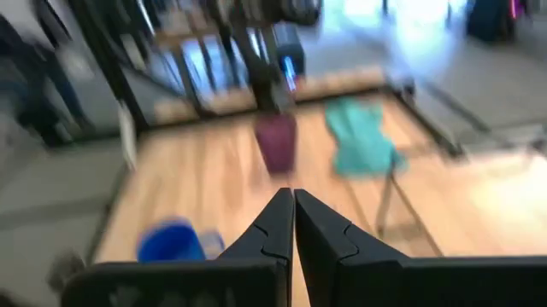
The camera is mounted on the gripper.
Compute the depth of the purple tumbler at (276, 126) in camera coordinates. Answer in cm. 53.7 cm
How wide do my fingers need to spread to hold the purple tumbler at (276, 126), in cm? 7.3 cm
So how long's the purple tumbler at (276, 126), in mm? 128 mm
